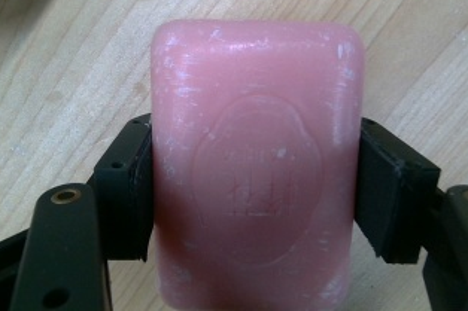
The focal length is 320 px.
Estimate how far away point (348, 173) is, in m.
0.073
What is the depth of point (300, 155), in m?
0.069
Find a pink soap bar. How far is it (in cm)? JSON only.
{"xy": [258, 81], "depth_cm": 6.6}
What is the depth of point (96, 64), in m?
0.102
